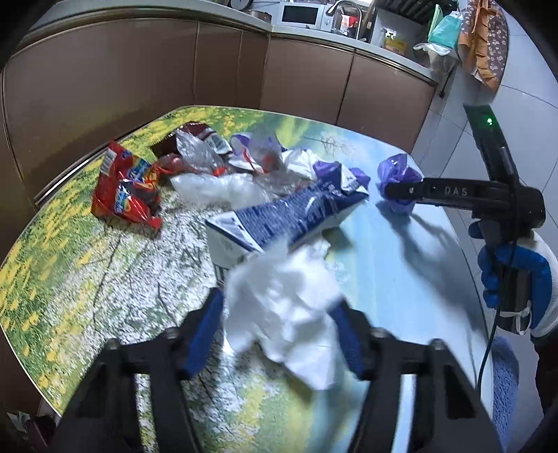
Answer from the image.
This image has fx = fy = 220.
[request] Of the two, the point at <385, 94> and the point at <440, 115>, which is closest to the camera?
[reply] It looks like the point at <440, 115> is nearer.
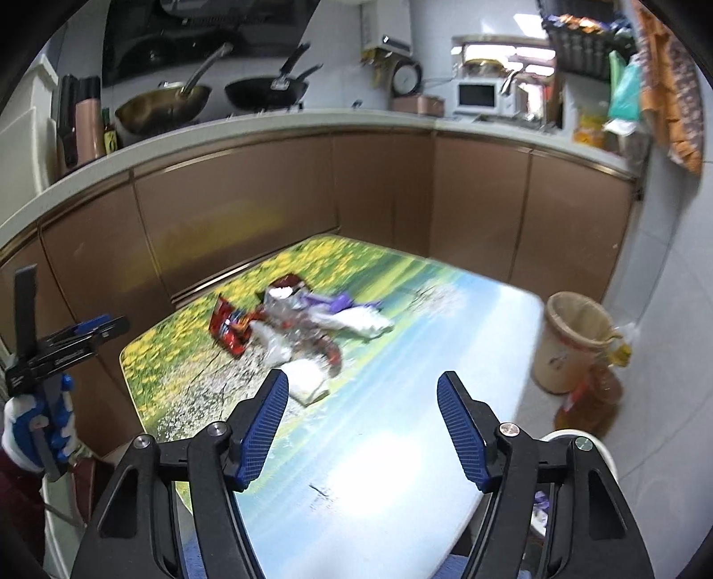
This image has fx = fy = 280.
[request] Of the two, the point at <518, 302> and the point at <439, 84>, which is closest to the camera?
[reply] It looks like the point at <518, 302> is nearer.
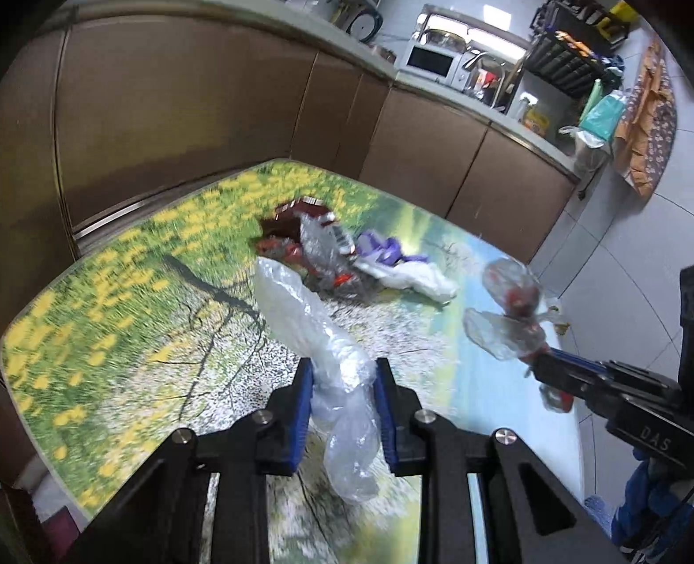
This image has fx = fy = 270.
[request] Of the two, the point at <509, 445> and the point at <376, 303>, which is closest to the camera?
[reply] It looks like the point at <509, 445> is nearer.
